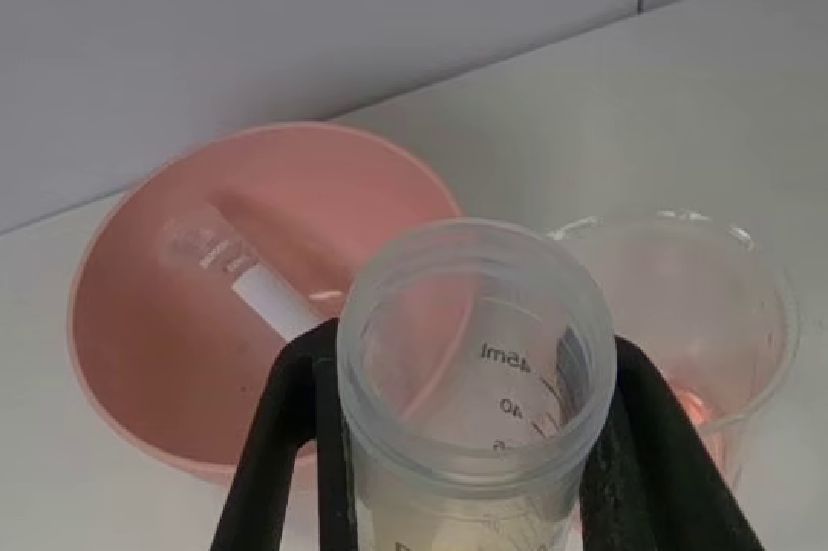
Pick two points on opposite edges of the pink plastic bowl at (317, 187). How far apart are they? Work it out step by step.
Actual span: about 14.5 cm
Edges: (105, 420), (358, 130)
Span in pixels = sqrt((358 - 105)^2 + (420 - 130)^2) = 385 px
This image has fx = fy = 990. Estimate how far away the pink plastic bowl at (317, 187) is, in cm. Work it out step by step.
Distance from the camera = focal length * actual span / span in pixels = 990 * 14.5 / 385 = 37.3 cm
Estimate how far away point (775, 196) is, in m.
0.426
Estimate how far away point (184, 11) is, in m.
0.408
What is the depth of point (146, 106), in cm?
44.4
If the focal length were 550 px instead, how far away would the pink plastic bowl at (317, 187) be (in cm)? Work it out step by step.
Distance from the camera = focal length * actual span / span in pixels = 550 * 14.5 / 385 = 20.7 cm
